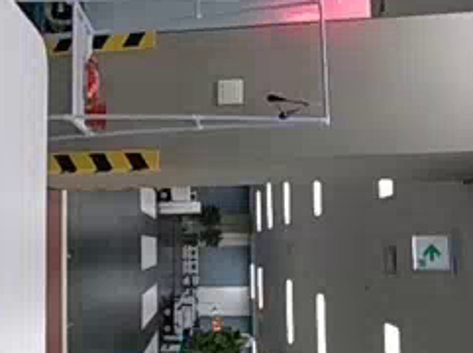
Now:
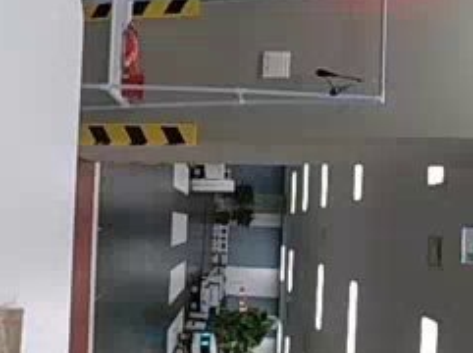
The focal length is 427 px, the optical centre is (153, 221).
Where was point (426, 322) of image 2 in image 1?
[389, 329]
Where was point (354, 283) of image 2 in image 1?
[320, 296]
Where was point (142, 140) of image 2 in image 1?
[107, 167]
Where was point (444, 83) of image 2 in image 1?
[381, 105]
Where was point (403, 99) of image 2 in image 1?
[346, 120]
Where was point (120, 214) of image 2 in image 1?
[89, 240]
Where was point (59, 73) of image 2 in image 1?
[27, 113]
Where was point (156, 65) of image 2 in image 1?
[119, 96]
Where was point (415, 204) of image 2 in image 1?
[369, 217]
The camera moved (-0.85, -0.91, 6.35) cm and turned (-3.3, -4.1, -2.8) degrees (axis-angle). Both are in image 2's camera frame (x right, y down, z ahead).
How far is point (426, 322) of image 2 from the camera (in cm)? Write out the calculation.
Match in image 1: (389, 329)
Lens distortion: small
With the camera's turn undone = (389, 329) rotated by (3.3, 4.1, 2.8) degrees = (422, 320)
Disparity in x = 422 − 426 = -4 px, too small to triangulate
Estimated depth ≈ 364.6 cm
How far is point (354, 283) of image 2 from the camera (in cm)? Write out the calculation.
Match in image 1: (320, 296)
Lens distortion: small
With the camera's turn undone = (320, 296) rotated by (3.3, 4.1, 2.8) degrees = (351, 282)
Disparity in x = 351 − 354 = -3 px, too small to triangulate
Estimated depth ≈ 602.0 cm
